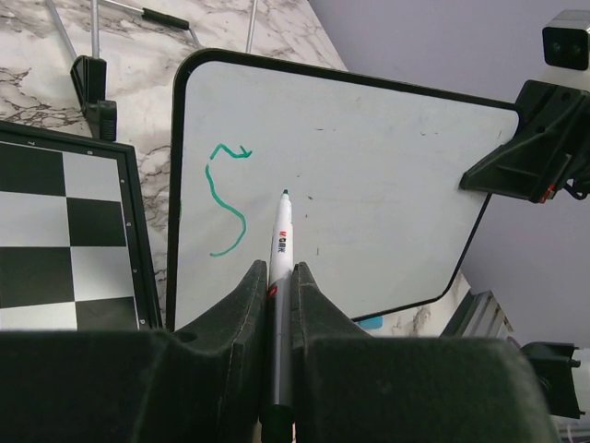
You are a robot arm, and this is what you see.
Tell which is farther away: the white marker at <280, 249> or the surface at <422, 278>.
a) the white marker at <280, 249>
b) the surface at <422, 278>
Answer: b)
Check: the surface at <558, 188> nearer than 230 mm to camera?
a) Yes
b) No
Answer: b)
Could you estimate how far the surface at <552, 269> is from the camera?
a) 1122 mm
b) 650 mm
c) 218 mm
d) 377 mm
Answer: b)
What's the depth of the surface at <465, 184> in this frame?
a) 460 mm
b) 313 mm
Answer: b)
